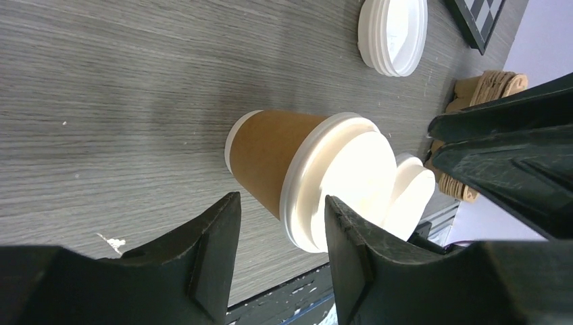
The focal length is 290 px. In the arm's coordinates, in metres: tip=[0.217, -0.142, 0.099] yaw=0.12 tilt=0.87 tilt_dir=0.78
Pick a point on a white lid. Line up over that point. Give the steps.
White lid: at (392, 23)
Where the gripper would land: (281, 199)
Error right in the picture ≈ 0.183 m
Error up in the picture ≈ 0.091 m
Picture right, in the arm's axes = (cos(yaw), sin(yaw)) = (cos(0.12), sin(0.12)) = (0.993, 0.120)
Picture up, in the arm's axes = (-sin(yaw), cos(yaw)) = (-0.120, 0.993)
Move = error right × picture right + error up × picture up = 0.183 × (0.993, 0.120) + 0.091 × (-0.120, 0.993) = (0.171, 0.112) m
Target = tip + move = (0.217, -0.142) + (0.171, 0.112) = (0.388, -0.030) m
Distance to move = √(0.171² + 0.112²) = 0.204 m
Lined up to begin with (within 0.02 m)? 0.204 ≥ 0.02, so no
